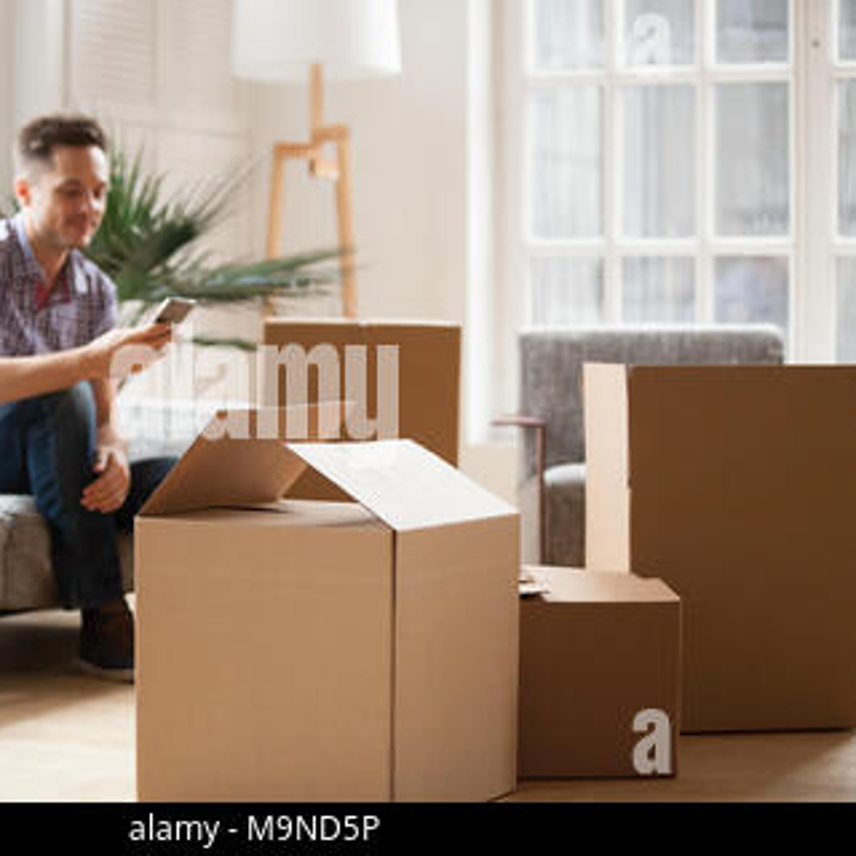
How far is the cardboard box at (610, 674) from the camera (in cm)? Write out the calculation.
Edge pixels: (600, 570), (600, 778)
Real size ≈ 28.4 cm
Apparent size = 778 − 570 = 208 px
Focal length ≈ 1860 px
Depth = focal length × real size / apparent size = 1860 × 28.4 / 208 = 254.0 cm
